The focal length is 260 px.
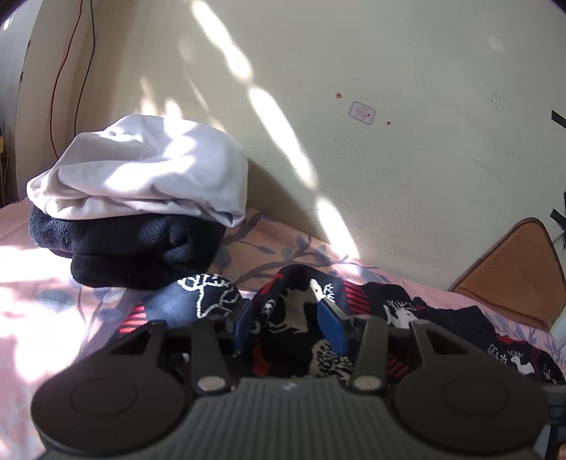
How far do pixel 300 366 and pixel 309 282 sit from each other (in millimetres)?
97

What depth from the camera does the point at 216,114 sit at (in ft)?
1.13

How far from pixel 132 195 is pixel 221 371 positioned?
0.541ft

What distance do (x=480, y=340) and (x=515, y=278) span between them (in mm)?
201

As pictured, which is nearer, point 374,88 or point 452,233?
point 374,88

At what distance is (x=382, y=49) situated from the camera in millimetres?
266

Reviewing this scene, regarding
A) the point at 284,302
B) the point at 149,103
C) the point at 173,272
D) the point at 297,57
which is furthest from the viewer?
the point at 149,103

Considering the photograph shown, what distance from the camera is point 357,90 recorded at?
300 mm

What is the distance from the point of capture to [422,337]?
0.259 feet

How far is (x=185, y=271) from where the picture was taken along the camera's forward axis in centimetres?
20.9

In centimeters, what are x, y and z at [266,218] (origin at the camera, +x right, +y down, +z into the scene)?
(-3.5, -3.5, 38.4)

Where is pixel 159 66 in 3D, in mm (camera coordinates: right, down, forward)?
(-209, -281, 313)

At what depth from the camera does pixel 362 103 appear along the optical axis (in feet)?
1.01

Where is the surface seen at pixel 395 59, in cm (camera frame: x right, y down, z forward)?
(14.1, -24.4, 26.9)

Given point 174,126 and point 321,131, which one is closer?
point 174,126

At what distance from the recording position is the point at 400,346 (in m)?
0.09

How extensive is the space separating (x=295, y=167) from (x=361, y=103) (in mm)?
131

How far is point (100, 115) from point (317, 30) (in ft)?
1.34

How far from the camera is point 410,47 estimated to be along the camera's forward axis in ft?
0.84

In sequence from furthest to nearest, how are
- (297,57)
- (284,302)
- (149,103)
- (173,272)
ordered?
1. (149,103)
2. (297,57)
3. (284,302)
4. (173,272)

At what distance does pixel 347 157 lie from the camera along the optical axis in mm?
344

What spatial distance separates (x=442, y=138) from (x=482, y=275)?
248mm

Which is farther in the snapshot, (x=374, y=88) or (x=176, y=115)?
(x=176, y=115)
